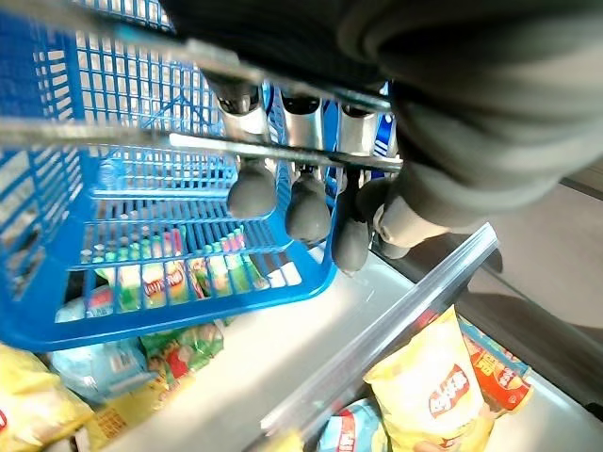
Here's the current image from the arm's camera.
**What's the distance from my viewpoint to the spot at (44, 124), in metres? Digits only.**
0.076

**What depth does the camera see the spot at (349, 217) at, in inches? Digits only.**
4.9

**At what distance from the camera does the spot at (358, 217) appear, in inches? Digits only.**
4.9

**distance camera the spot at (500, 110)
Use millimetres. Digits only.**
49

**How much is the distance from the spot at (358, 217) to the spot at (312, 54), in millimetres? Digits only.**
68

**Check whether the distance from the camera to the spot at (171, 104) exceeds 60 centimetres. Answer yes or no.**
No

